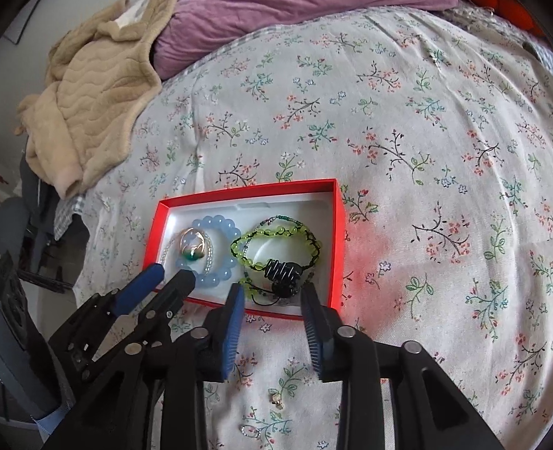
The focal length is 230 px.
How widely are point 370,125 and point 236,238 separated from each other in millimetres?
175

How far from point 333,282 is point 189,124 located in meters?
0.319

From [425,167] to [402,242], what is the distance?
7.8 centimetres

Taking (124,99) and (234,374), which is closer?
(234,374)

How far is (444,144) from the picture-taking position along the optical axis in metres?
0.165

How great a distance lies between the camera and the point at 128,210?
1.110 feet

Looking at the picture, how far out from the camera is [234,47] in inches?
13.18

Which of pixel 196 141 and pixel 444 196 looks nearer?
pixel 444 196

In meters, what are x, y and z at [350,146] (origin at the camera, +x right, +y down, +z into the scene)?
(0.074, -0.079, 0.208)

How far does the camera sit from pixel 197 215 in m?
0.209

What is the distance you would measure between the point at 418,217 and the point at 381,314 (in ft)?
0.280

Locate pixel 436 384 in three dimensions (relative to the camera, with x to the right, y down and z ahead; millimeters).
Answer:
(48, 46, 41)

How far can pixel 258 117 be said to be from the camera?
26.9cm

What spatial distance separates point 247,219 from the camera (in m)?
0.186

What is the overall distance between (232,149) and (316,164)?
0.119 meters

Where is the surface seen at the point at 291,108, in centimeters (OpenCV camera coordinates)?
(1.9, -14.6, 25.4)

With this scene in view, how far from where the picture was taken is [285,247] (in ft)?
0.547

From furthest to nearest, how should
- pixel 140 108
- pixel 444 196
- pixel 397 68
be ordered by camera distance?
pixel 140 108, pixel 397 68, pixel 444 196

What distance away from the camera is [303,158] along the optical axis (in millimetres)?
226

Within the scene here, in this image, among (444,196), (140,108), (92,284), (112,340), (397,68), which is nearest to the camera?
(444,196)

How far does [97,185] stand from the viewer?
45.1 centimetres

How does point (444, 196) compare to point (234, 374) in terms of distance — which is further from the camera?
point (234, 374)

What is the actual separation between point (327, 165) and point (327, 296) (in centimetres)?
13.0
